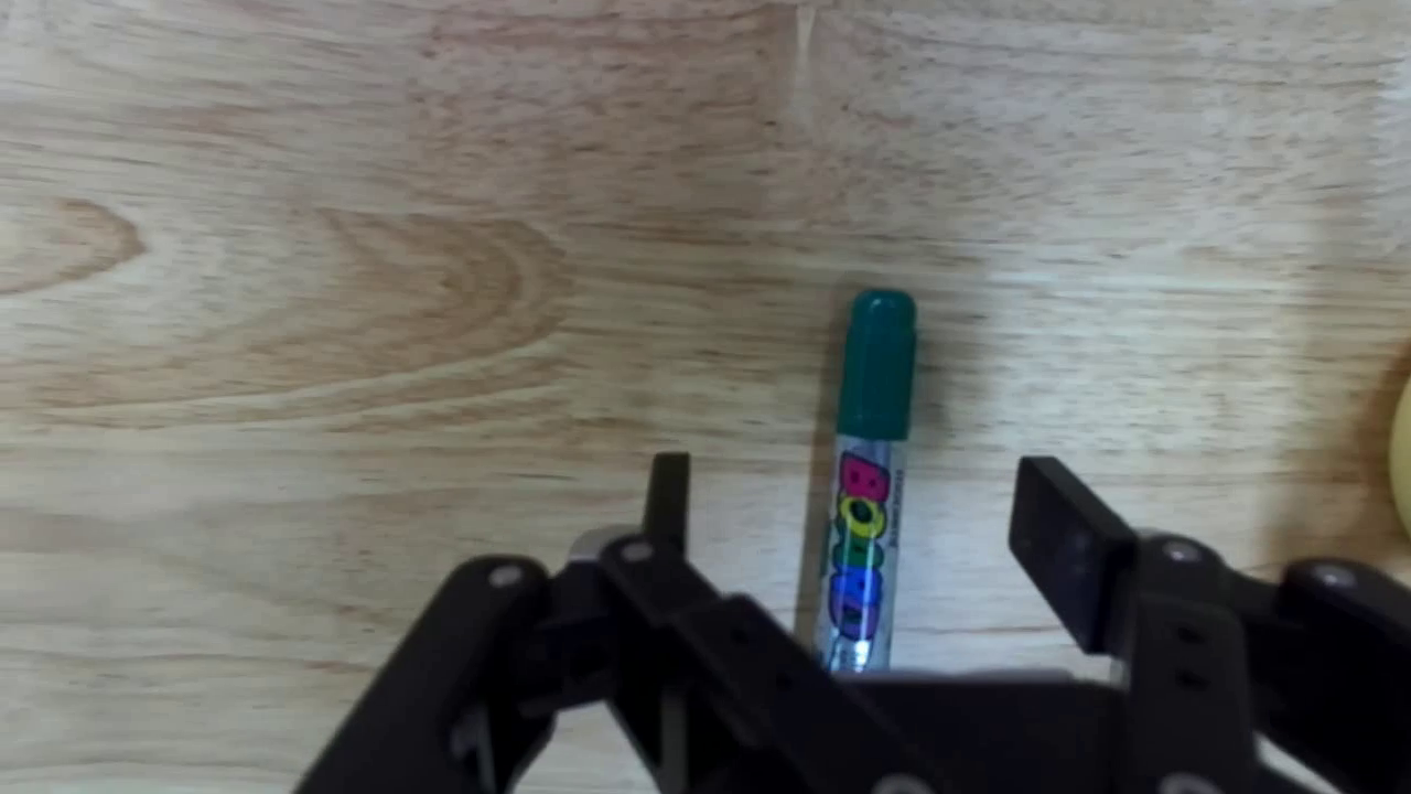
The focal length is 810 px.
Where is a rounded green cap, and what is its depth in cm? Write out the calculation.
Location: (879, 354)
Edge pixels: (872, 438), (884, 290)
Span in the image = sqrt((884 - 872)^2 + (438 - 290)^2) = 148 px
Actual span: about 3.4 cm
Depth = focal length * actual span / span in the image = 810 * 3.4 / 148 = 18.6 cm
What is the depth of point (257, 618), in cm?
19.4
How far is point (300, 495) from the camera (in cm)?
19.1
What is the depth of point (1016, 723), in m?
0.089
